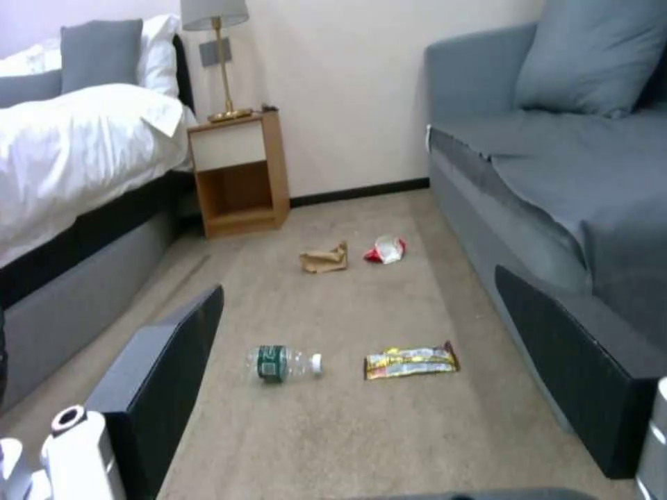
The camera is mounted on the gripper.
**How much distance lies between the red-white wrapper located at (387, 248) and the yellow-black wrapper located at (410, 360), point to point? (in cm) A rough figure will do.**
51

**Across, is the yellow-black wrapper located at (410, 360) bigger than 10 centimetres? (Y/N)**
N

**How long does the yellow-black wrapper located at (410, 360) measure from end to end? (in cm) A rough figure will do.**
21

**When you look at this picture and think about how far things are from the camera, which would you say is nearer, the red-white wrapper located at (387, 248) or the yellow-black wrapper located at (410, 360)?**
yellow-black wrapper

